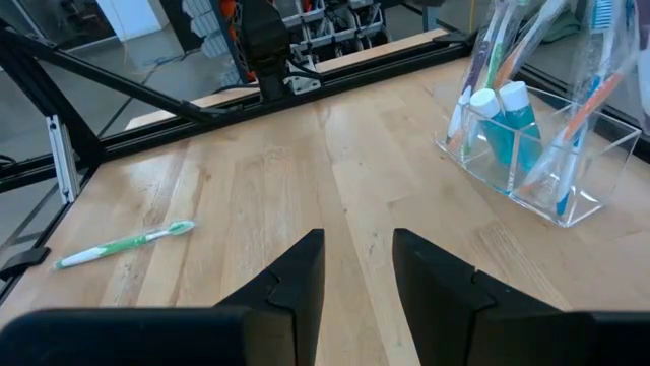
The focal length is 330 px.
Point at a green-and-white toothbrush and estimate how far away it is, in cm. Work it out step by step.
Pixel: (118, 245)
Opposite edges: (54, 265), (194, 222)
Span in pixels = sqrt((194 - 54)^2 + (265 - 222)^2) = 146 px
Real span: about 18.7 cm
Depth = focal length * real span / span in pixels = 330 * 18.7 / 146 = 42.3 cm
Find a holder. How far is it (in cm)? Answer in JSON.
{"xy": [506, 150], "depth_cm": 31.6}
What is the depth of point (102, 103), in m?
3.40
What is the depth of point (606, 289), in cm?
24.2
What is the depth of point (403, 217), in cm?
34.3
